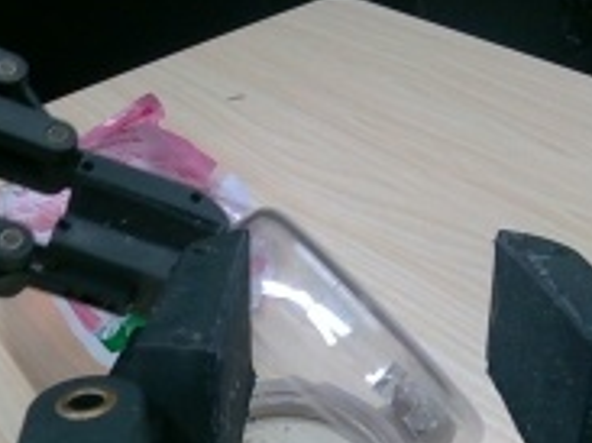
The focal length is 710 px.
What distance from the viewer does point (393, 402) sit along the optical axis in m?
0.201

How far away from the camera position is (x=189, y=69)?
2.011 ft

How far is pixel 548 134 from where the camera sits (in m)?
0.496

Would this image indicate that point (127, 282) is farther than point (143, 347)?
Yes

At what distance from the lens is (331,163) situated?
1.584 ft

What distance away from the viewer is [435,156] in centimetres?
48.2

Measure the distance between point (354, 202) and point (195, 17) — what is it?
3.874 ft

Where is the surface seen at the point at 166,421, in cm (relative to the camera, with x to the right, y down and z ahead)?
(-1.3, 2.1, 7.2)

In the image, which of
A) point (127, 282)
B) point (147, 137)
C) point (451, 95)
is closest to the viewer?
point (127, 282)

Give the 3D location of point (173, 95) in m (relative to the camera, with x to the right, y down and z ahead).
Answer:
(-0.100, -0.102, 0.578)

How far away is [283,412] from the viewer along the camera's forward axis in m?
0.212

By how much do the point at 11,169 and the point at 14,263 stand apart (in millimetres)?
36

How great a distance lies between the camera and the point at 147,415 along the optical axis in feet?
0.225

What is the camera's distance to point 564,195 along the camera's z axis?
43.8 centimetres

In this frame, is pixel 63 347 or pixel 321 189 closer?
pixel 63 347

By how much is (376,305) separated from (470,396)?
0.463 ft

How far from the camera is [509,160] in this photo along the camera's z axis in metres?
0.474

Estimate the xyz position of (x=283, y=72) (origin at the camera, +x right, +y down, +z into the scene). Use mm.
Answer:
(-10, -125, 598)

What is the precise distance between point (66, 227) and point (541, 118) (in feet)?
1.413

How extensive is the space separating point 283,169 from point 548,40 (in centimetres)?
131.7

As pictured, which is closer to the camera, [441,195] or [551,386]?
[551,386]

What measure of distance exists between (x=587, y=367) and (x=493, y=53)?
574 mm

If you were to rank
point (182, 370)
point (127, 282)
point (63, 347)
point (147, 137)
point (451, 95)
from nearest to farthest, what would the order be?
point (182, 370), point (127, 282), point (63, 347), point (147, 137), point (451, 95)
